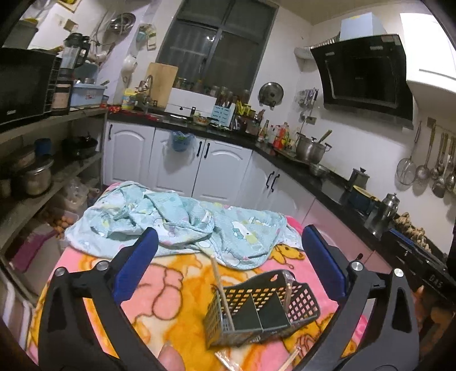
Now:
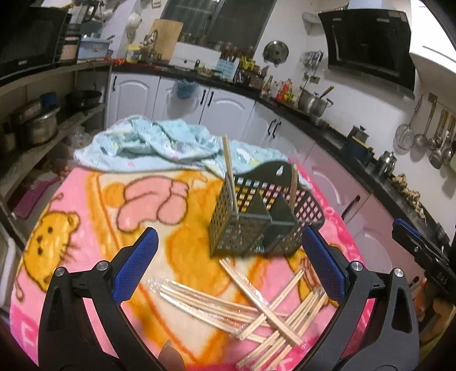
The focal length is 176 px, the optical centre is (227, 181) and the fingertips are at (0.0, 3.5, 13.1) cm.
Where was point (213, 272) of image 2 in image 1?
[209, 363]
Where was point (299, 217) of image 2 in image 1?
[295, 309]
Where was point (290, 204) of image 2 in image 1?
[285, 299]
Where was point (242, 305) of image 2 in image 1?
out of view
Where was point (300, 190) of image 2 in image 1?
[296, 285]
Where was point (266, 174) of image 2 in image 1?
[260, 284]
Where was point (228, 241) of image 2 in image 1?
[222, 342]
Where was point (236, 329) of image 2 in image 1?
out of view
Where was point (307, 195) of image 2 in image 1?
[304, 287]
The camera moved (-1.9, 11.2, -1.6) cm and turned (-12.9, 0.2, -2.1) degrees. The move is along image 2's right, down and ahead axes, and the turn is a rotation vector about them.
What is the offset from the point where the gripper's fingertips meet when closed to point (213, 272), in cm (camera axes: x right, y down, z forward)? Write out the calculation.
In image 1: (209, 363)
Lens distortion: too large to triangulate
Depth ≈ 24.9 cm
Right of the camera ≈ -2.3 cm
Down from the camera ≈ 14.3 cm
Offset = (right, down, depth) - fingertips = (-2.3, 14.3, 24.9) - (0.0, 3.5, 13.1) = (-2.3, 10.8, 11.8) cm
Between the fingers? no
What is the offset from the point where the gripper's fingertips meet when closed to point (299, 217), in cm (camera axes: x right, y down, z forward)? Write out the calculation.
In image 1: (295, 309)
Lens distortion: too large to triangulate
Depth ≈ 32.4 cm
Right of the camera ≈ 14.3 cm
Down from the camera ≈ 7.0 cm
Offset = (right, down, depth) - fingertips = (14.3, 7.0, 32.4) - (0.0, 3.5, 13.1) = (14.3, 3.5, 19.3) cm
Between the fingers? no
